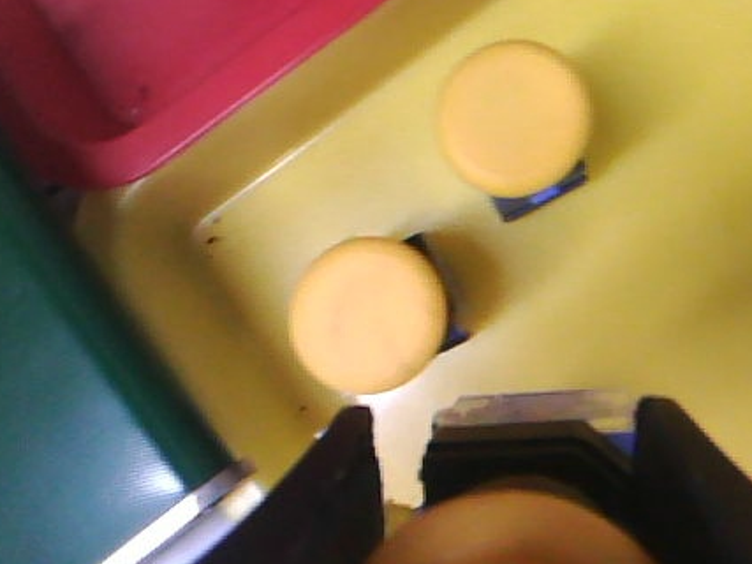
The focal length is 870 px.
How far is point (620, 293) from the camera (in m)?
0.281
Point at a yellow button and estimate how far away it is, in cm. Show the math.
Pixel: (515, 104)
Edge pixels: (459, 172), (567, 64)
Size in the image = sqrt((567 - 459)^2 + (172 - 64)^2) = 153 px
True size: about 3.7 cm
Depth = focal length * true size / size in the image = 870 * 3.7 / 153 = 21.0 cm
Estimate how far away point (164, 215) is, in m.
0.272
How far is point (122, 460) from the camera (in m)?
0.218
